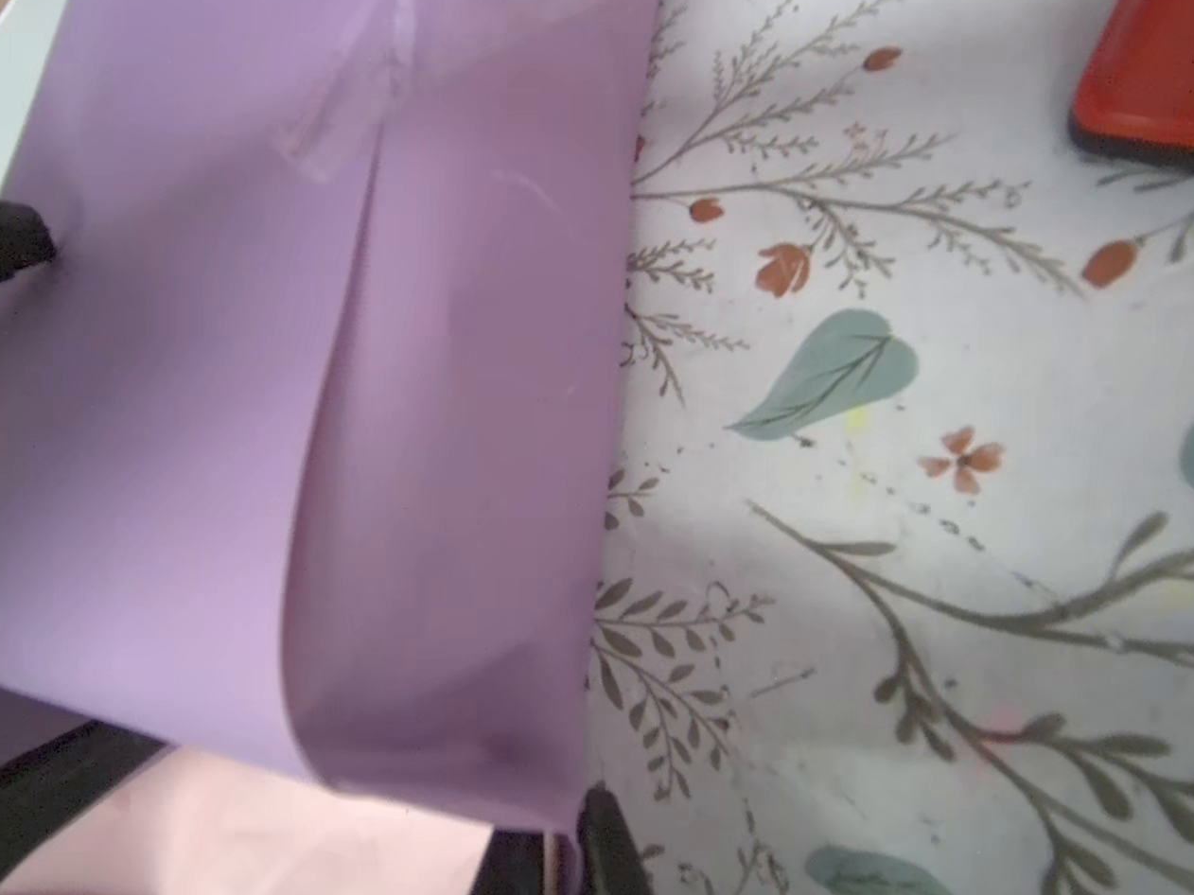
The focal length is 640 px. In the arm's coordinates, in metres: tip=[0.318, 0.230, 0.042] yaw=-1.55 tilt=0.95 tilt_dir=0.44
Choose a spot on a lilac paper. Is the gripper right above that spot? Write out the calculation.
Lilac paper: pixel (91, 520)
Where the gripper would land: (637, 813)
Offset right in the image ≈ -0.040 m
Offset up in the image ≈ 0.036 m
Image right, in the arm's axes = (cos(yaw), sin(yaw)) = (cos(-1.55), sin(-1.55)) = (0.021, -1.000)
Image up, in the arm's axes = (-sin(yaw), cos(yaw)) = (1.000, 0.021)
Move = offset right × image right + offset up × image up = -0.040 × (0.021, -1.000) + 0.036 × (1.000, 0.021) = (0.035, 0.041) m
New position = tip + move = (0.318, 0.230) + (0.035, 0.041) = (0.353, 0.271) m
Length of the move = √(0.035² + 0.041²) = 0.054 m
Lined up (within 0.02 m)? 0.054 ≥ 0.02, so no
